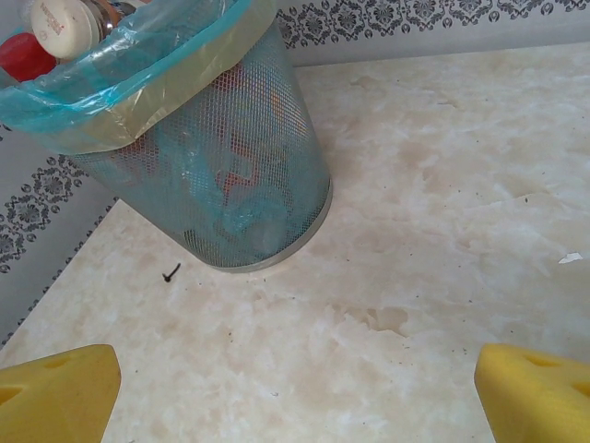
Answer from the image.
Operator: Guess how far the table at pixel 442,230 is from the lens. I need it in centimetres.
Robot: ~37.9 cm
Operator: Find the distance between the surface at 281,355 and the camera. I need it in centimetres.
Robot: ~36.3 cm
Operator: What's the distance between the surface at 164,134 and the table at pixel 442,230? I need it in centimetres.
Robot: ~28.4 cm
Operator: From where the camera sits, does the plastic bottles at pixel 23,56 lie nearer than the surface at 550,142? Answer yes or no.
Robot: Yes
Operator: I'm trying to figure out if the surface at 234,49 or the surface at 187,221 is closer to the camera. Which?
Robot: The surface at 234,49
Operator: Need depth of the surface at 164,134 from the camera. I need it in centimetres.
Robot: ~26.6 cm
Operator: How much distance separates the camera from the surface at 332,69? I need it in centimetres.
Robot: ~63.4 cm
